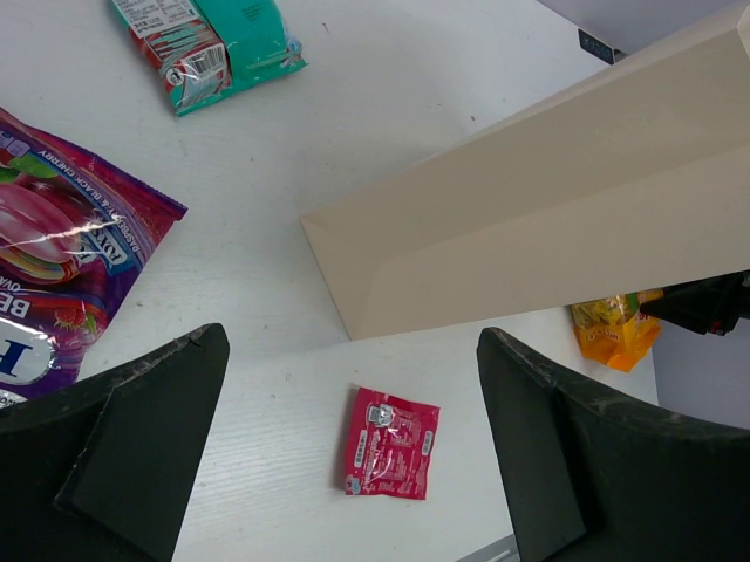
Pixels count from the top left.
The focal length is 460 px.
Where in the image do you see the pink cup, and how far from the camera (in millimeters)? Pink cup not found.
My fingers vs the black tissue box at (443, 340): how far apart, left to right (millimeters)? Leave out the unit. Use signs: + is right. Not in the image.
